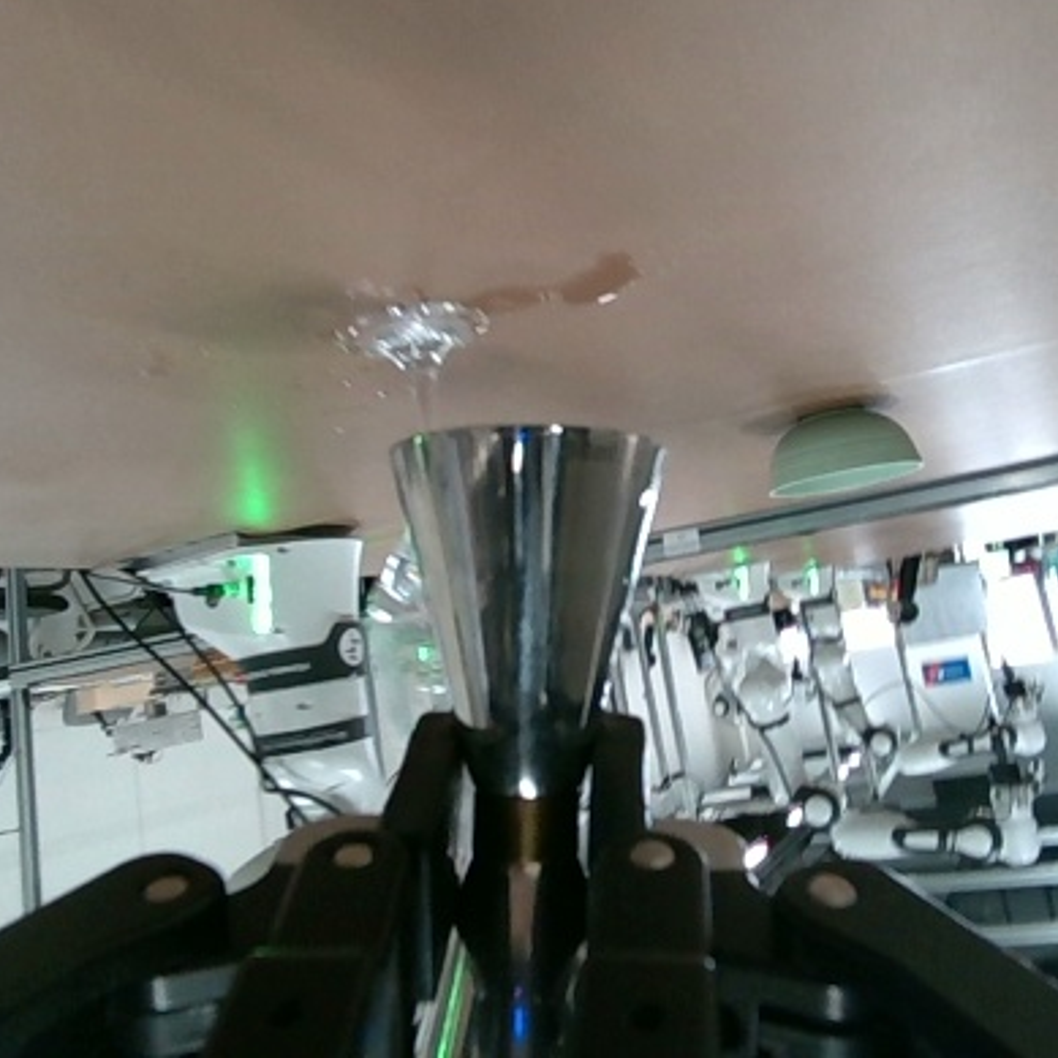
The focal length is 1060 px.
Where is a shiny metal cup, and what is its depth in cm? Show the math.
Location: (526, 515)
Edges: (527, 425), (527, 798)
Span in pixels = 798 - 425 = 373 px
True span: about 5.0 cm
Distance from the camera = focal length * true span / span in pixels = 1060 * 5.0 / 373 = 14.2 cm
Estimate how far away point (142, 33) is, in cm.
25.1
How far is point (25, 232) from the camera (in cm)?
33.8
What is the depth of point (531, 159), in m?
0.349
